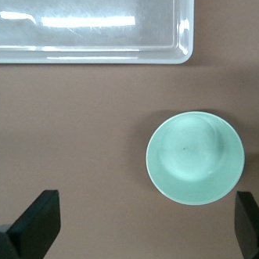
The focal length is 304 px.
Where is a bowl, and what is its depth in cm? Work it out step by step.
Position in the image: (194, 157)
Edge pixels: (161, 192), (229, 124)
Span in pixels = sqrt((229 - 161)**2 + (192 - 124)**2) = 96 px
True span ~ 12.2 cm
Distance from the camera = focal length * true span / span in pixels = 304 * 12.2 / 96 = 38.6 cm
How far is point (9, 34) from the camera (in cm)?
39.1
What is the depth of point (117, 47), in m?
0.394
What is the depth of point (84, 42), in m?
0.393
